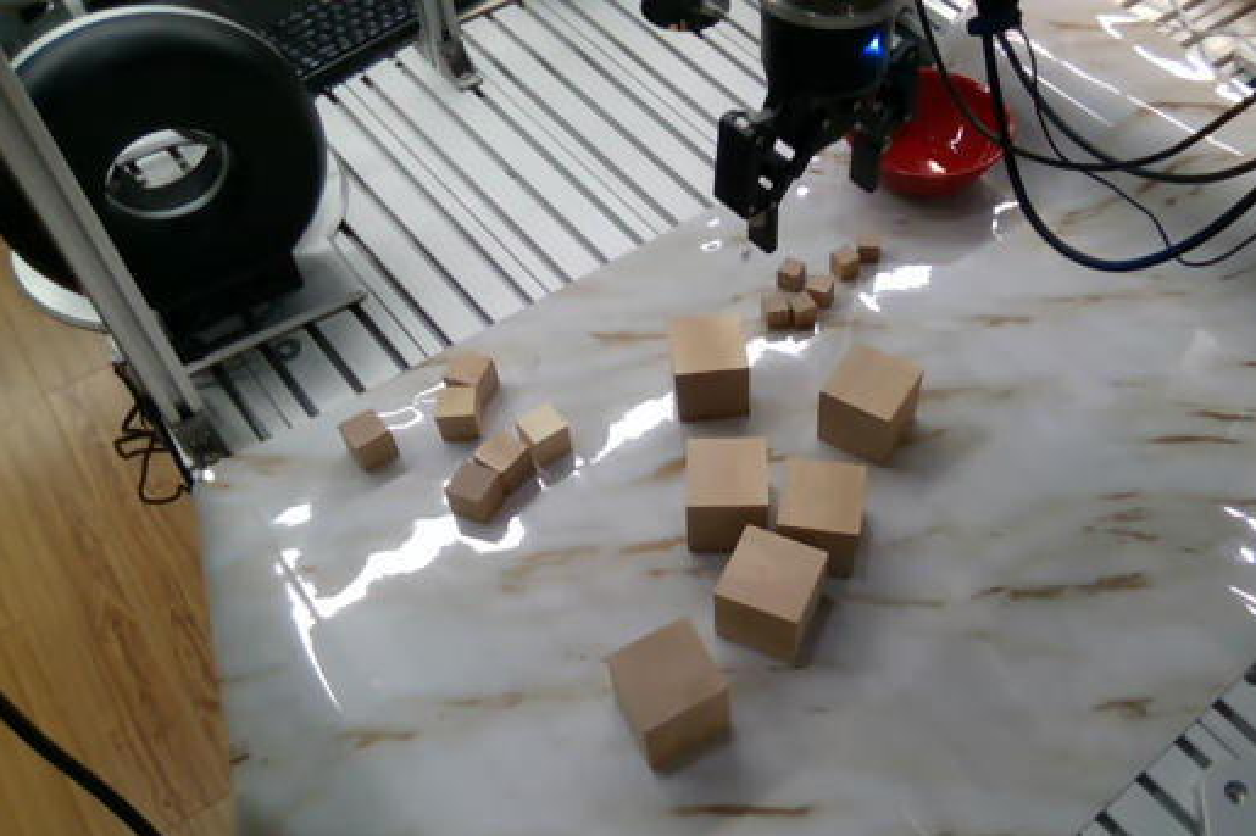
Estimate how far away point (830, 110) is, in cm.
66.8
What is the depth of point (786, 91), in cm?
63.6
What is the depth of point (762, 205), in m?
0.686
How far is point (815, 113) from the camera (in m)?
0.658
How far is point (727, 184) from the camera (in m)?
0.675
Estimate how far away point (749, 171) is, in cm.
65.1
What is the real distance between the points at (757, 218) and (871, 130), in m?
0.090
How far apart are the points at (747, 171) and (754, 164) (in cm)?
0.6
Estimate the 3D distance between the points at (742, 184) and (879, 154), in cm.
12.1
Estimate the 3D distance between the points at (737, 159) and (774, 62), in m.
0.057
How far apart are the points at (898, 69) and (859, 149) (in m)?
0.064
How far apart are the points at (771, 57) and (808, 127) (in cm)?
4.9
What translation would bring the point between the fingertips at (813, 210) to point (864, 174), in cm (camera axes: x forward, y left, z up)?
0.8, -3.4, 2.6
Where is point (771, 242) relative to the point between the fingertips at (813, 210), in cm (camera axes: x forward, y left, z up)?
-3.0, 2.7, -2.6
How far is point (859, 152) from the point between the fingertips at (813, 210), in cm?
4.9
